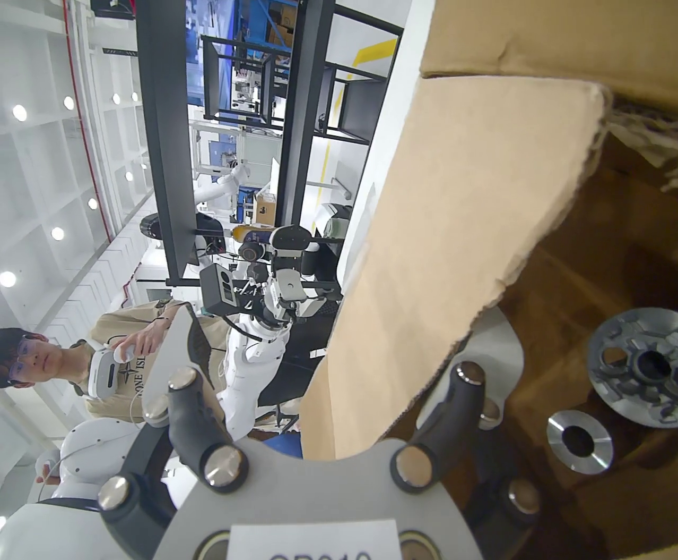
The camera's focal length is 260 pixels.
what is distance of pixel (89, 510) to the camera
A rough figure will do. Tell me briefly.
Estimated at 33 cm.
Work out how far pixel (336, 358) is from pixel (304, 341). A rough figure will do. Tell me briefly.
About 73 cm apart.
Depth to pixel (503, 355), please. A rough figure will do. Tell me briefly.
Depth: 8 cm.
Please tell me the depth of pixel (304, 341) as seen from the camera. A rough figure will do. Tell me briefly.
94 cm or so.
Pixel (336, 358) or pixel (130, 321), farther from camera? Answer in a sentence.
The more distant is pixel (130, 321).
